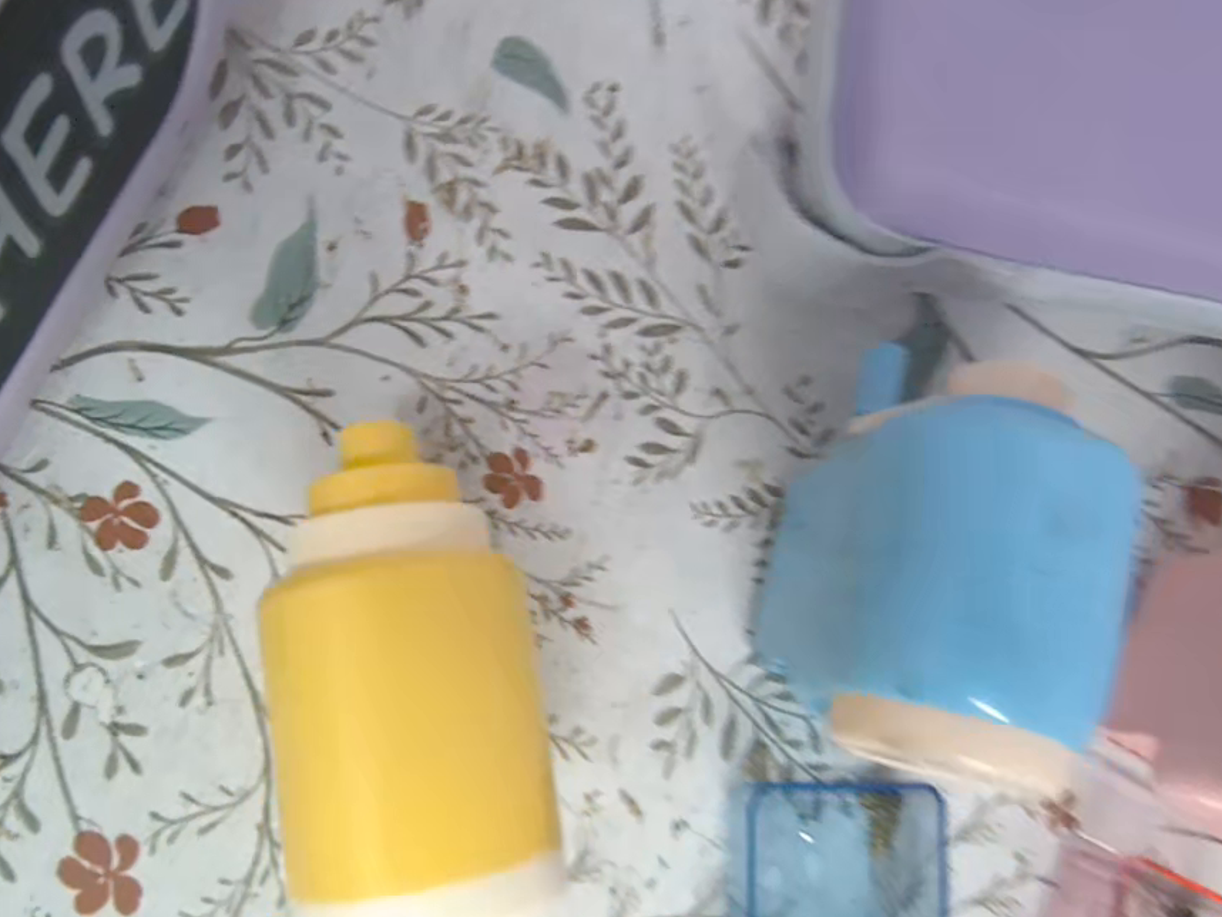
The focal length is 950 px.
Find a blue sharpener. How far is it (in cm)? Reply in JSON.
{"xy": [952, 583], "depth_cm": 17.2}
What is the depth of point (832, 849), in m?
0.25
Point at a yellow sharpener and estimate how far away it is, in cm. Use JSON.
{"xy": [412, 721], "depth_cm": 15.1}
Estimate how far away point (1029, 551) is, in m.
0.17
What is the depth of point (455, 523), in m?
0.16
